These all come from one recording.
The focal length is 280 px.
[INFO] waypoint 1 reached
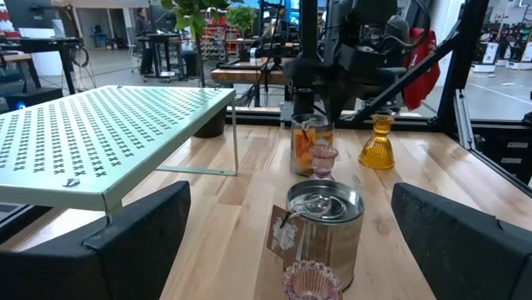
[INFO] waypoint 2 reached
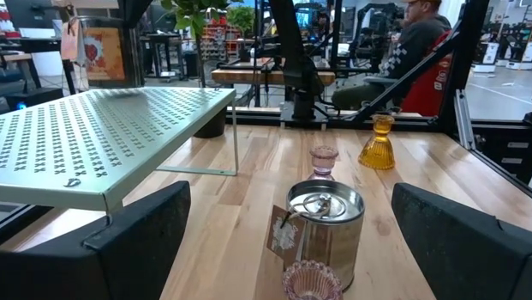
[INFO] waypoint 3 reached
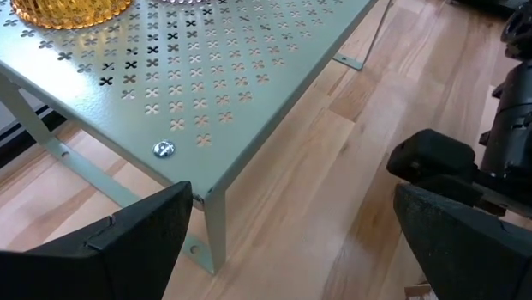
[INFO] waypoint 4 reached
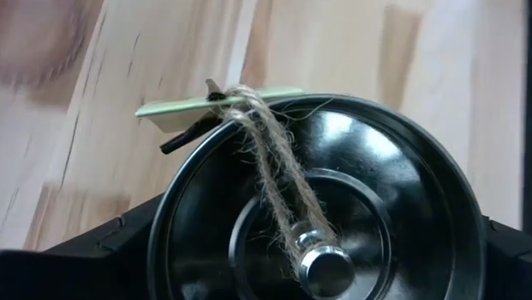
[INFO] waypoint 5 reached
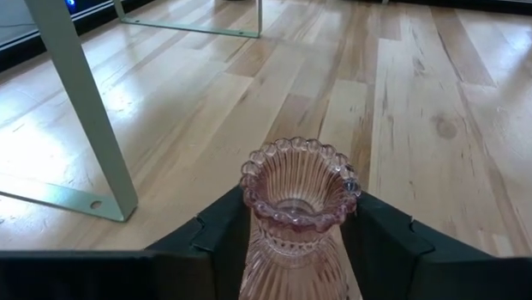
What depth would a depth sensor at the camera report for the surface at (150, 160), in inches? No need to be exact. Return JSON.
{"estimate_in": 9}
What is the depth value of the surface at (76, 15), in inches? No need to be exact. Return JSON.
{"estimate_in": 16}
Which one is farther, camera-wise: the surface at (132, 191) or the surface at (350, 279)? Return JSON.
{"estimate": "surface at (132, 191)"}
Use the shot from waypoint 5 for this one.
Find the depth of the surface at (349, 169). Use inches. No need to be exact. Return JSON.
{"estimate_in": 4}
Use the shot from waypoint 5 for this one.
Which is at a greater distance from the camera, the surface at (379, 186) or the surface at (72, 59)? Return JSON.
{"estimate": "surface at (379, 186)"}
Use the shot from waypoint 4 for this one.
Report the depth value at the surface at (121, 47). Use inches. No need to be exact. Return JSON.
{"estimate_in": 6}
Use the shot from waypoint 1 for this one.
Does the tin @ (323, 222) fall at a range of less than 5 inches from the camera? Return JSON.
{"estimate": false}
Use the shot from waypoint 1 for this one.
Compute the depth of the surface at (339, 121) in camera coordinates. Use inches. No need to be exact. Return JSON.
{"estimate_in": 29}
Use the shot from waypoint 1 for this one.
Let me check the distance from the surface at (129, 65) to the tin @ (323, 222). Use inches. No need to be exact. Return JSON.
{"estimate_in": 197}
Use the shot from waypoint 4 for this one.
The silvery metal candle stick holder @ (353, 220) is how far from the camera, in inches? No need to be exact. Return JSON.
{"estimate_in": 3}
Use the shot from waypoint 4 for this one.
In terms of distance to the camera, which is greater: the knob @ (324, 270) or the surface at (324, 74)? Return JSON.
{"estimate": "surface at (324, 74)"}
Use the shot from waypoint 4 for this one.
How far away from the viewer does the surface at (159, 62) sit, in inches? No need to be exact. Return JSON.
{"estimate_in": 6}
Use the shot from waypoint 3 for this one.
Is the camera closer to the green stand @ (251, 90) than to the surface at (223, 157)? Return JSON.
{"estimate": false}
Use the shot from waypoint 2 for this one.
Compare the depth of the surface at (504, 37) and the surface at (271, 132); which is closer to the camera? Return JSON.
{"estimate": "surface at (271, 132)"}
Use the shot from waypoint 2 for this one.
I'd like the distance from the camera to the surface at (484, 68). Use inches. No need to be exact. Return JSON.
{"estimate_in": 171}
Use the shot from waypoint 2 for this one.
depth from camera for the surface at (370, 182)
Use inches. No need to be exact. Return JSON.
{"estimate_in": 19}
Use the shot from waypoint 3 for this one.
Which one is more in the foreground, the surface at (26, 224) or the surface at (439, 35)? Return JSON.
{"estimate": "surface at (26, 224)"}
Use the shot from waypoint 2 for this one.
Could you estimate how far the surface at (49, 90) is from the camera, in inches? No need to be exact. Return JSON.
{"estimate_in": 121}
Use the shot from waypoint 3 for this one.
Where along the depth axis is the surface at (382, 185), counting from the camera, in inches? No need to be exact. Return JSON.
{"estimate_in": 11}
